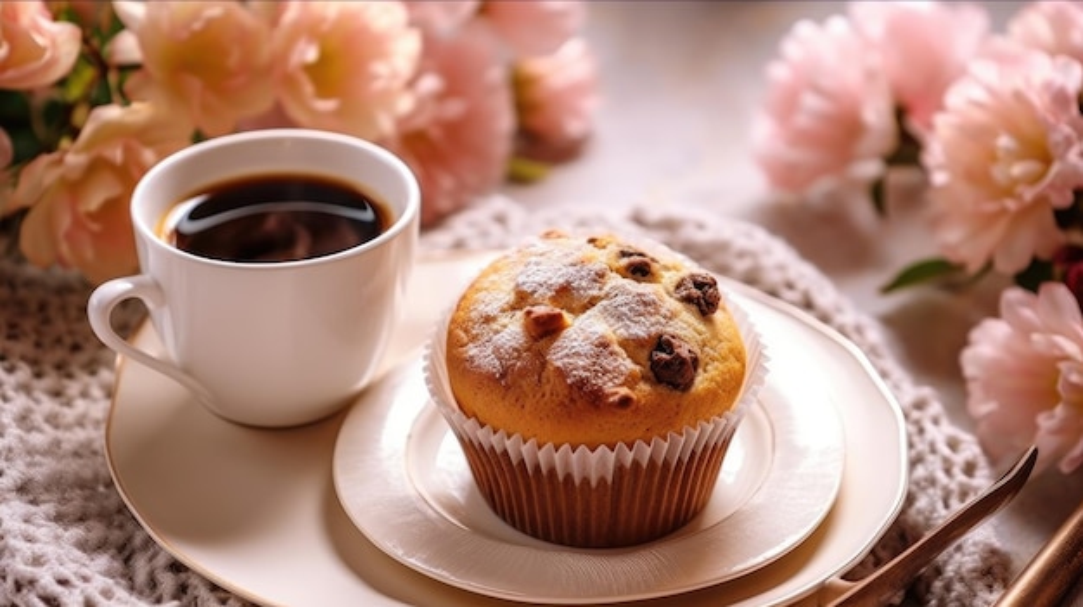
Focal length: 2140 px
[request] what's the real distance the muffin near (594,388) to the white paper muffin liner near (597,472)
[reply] Approx. 22 millimetres.
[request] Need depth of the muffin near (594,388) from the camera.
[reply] Approx. 499 millimetres.
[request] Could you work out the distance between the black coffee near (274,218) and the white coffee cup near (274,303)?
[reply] Approx. 45 millimetres.
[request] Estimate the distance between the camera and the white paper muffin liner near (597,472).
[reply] Approx. 508 millimetres.
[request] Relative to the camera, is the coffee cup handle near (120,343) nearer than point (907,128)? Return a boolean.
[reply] True
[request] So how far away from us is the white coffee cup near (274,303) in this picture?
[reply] Approx. 530 millimetres.
